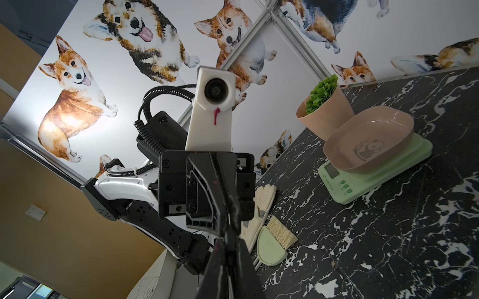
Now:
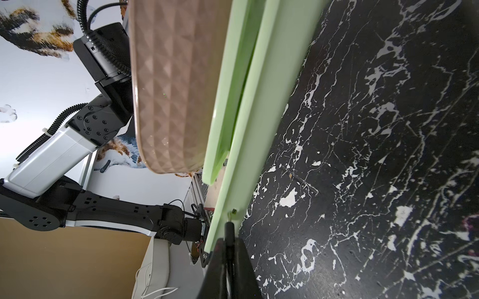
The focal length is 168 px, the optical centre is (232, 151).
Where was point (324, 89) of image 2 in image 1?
[387, 194]
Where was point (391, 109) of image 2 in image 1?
[464, 252]
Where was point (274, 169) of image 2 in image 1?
[315, 247]
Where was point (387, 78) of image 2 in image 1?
[462, 218]
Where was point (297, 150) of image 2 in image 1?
[345, 241]
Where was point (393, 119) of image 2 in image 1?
[465, 264]
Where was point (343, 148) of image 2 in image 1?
[401, 265]
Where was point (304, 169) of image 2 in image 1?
[351, 265]
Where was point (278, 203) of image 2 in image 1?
[313, 287]
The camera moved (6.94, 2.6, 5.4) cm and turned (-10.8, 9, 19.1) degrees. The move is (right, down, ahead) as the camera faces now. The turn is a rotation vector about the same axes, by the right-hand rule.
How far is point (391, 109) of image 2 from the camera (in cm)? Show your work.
In image 1: (464, 252)
Lens distortion: small, but non-square pixels can throw off triangulation
Depth ~ 20.2 cm
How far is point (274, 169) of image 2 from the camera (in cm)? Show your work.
In image 1: (315, 247)
Lens distortion: small, but non-square pixels can throw off triangulation
Depth ~ 34.7 cm
